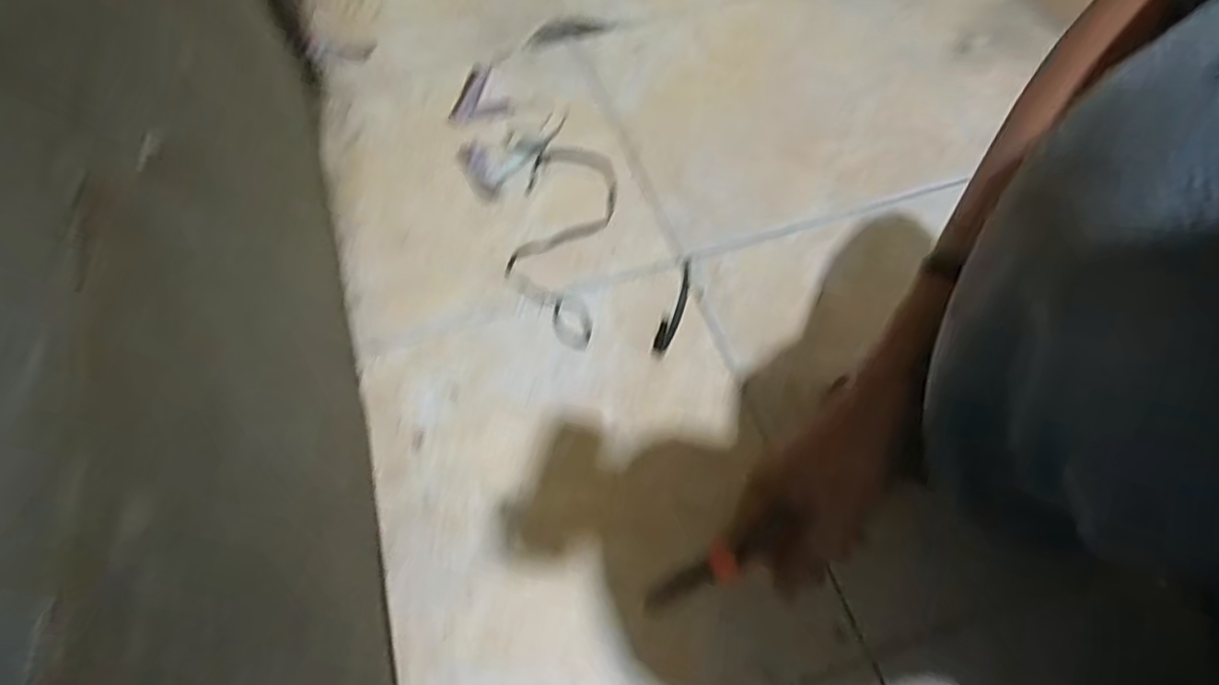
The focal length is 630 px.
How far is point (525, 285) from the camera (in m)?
0.685
